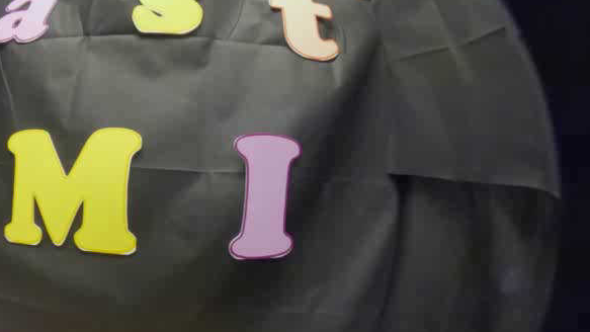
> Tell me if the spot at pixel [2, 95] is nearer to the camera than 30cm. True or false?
false
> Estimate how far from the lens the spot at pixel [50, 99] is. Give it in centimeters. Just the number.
63.1
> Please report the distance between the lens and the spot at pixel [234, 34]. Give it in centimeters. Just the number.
80.8
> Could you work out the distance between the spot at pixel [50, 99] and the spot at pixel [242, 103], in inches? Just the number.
18.2
